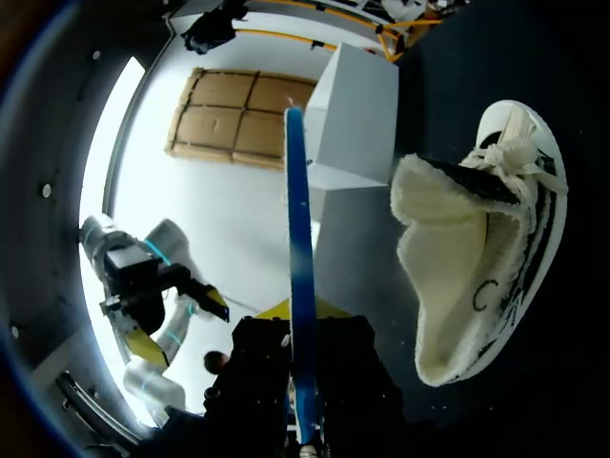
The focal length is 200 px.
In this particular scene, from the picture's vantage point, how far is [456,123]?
0.599 ft

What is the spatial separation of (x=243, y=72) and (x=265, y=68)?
196 mm

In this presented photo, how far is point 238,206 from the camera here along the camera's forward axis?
148.1 cm

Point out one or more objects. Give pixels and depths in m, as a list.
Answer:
- insole (300, 248): 0.072 m
- shoe (477, 259): 0.126 m

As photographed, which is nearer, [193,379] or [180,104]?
[180,104]

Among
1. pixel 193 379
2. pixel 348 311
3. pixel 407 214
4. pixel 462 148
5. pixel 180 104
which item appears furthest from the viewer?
pixel 193 379

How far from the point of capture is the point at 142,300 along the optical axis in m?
0.171

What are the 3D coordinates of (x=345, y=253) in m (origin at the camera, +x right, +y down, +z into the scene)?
(0.096, 0.065, 0.478)

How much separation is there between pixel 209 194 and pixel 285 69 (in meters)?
1.242

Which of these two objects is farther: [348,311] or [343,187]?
[343,187]

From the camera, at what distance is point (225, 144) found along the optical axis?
1.307 metres

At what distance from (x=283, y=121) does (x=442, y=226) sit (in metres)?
1.459

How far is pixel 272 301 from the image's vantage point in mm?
1643

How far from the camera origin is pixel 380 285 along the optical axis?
313 millimetres

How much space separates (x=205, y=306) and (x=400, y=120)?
0.428 metres

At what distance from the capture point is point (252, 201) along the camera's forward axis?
4.904 ft

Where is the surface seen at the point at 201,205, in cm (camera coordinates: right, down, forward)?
(-80.9, -16.3, 142.4)

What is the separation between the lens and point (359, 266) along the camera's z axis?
0.397 metres
